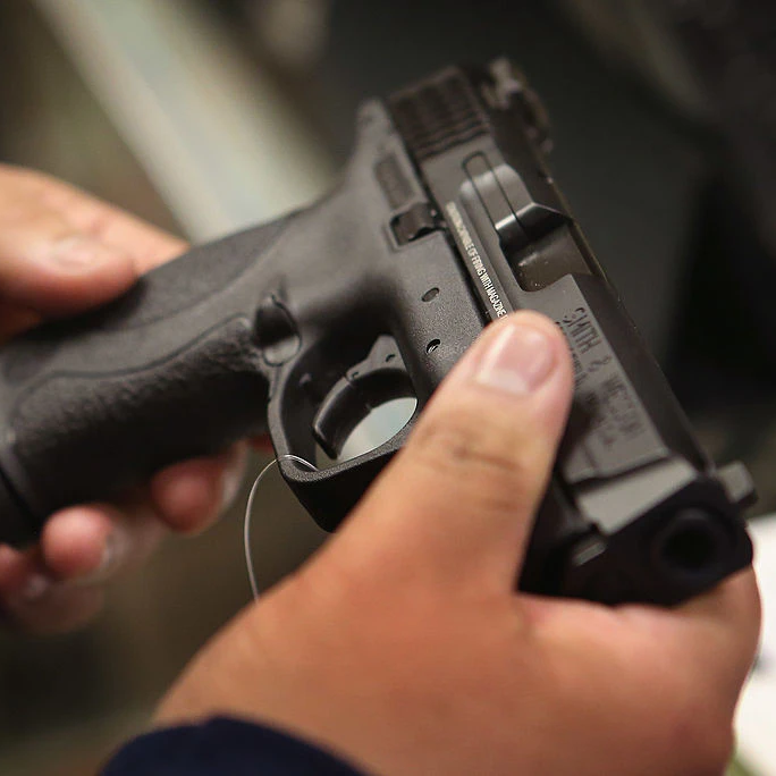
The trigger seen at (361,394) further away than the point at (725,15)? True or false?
False.
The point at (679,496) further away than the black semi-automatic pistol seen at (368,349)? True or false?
False.
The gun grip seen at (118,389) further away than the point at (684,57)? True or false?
False.
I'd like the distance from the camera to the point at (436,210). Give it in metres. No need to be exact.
0.24
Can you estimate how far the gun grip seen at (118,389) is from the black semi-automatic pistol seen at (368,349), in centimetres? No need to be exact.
6
